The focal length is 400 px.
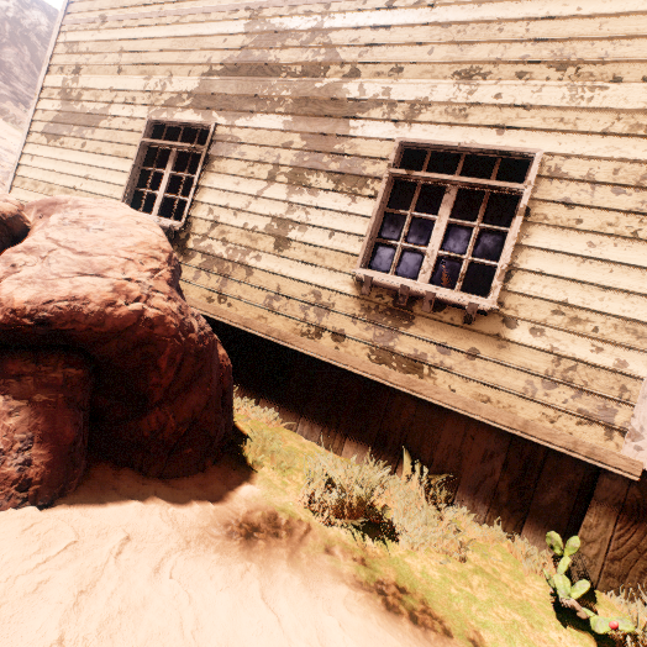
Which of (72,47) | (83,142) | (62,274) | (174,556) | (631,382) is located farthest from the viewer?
(72,47)

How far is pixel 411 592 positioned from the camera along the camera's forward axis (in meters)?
2.41

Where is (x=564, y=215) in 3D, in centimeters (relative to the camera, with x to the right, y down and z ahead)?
(210, -95, 340)

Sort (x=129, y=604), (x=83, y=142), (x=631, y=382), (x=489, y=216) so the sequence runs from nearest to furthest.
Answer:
(x=129, y=604) < (x=631, y=382) < (x=489, y=216) < (x=83, y=142)

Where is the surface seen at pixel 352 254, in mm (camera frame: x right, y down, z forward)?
(311, -747, 4223)

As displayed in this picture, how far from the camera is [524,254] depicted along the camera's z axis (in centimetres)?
351

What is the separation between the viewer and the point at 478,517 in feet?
11.8

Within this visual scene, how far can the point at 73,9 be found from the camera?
7.02m

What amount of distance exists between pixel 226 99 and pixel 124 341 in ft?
13.6

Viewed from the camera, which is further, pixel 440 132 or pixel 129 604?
pixel 440 132

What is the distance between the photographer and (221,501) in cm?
272

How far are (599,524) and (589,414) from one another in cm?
82

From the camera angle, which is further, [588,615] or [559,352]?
[559,352]

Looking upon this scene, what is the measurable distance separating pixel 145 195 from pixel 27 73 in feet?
137

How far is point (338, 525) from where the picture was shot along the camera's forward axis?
9.35ft

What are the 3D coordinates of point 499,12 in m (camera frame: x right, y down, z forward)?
(1.74, -3.07, 3.78)

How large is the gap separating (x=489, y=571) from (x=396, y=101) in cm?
435

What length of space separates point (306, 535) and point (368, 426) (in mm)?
1591

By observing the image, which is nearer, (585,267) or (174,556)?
(174,556)

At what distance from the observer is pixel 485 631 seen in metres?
2.26

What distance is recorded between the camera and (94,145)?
20.8ft

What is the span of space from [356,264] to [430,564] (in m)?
2.68

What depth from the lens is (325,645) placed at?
187cm
